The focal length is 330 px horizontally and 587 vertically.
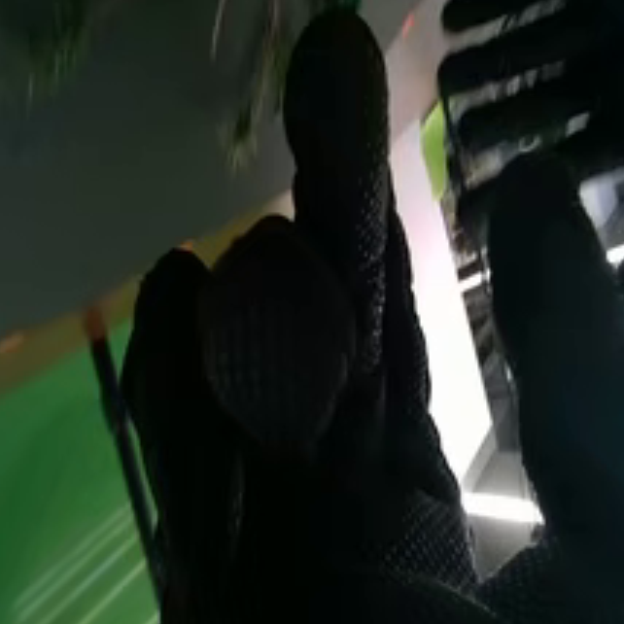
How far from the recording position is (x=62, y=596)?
3.225ft

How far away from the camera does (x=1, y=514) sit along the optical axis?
3.052ft

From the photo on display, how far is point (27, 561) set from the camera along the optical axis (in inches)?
37.40

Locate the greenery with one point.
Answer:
(246,126)

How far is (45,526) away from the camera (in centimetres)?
97.9

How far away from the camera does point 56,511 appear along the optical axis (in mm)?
999

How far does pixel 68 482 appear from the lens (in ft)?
3.355

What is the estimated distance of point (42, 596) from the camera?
95.8 centimetres
